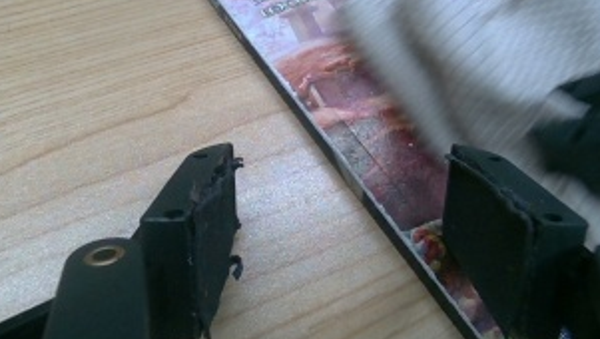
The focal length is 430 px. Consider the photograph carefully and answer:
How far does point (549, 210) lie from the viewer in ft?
0.22

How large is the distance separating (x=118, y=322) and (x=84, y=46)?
107 millimetres

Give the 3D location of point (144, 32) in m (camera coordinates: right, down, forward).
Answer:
(-0.050, -0.044, 0.137)

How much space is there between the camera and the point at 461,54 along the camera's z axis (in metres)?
0.13

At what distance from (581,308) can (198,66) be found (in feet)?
0.37

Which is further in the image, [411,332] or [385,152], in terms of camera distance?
[385,152]

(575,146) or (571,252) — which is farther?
(575,146)

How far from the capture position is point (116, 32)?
135 mm

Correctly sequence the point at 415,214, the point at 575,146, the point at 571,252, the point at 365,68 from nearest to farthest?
the point at 571,252 < the point at 575,146 < the point at 415,214 < the point at 365,68

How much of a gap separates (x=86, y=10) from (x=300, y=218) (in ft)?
0.32

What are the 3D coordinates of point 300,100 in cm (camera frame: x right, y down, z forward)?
(0.0, -2.1, 12.9)

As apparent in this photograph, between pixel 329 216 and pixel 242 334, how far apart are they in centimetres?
3.6

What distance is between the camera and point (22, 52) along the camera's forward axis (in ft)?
0.42

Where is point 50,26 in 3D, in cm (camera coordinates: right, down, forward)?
(-7.8, -4.5, 13.3)

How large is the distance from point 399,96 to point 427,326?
0.07 meters

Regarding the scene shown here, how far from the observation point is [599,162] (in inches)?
3.36

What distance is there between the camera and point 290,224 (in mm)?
111

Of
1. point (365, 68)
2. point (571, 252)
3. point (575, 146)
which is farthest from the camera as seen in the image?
point (365, 68)

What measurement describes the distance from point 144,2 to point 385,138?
0.303 ft

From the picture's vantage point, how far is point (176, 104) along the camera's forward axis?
12.4 cm

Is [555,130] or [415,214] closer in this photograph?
[555,130]

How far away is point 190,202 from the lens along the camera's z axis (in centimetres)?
7.1

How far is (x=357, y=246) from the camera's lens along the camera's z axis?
0.11 metres
